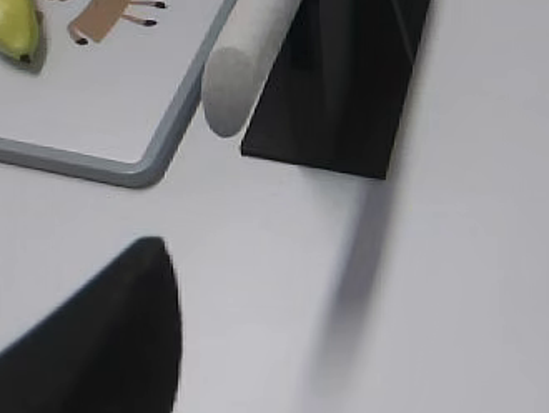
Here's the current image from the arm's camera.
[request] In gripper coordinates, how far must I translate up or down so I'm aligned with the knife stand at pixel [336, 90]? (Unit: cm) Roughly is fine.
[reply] 8 centimeters down.
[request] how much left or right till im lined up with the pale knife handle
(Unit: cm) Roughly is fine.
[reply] 4 centimeters left.
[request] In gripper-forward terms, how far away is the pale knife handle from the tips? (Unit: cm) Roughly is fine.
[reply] Approximately 16 centimeters.
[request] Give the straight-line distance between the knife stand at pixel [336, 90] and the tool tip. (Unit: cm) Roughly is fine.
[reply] Approximately 28 centimeters.
